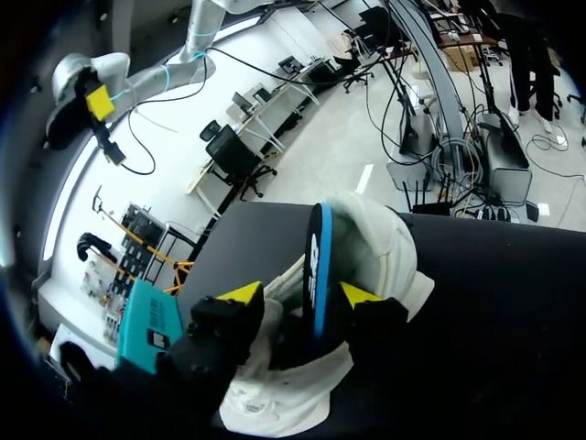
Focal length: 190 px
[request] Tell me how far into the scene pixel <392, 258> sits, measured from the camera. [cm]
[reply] 9.5 cm
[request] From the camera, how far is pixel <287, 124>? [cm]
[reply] 364.4 cm
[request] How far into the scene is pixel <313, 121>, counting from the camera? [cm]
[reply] 309.9 cm
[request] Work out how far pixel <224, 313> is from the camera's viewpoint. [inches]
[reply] 2.9 in
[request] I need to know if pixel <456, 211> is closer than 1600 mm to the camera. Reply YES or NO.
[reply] YES
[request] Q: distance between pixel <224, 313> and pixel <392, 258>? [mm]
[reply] 89 mm
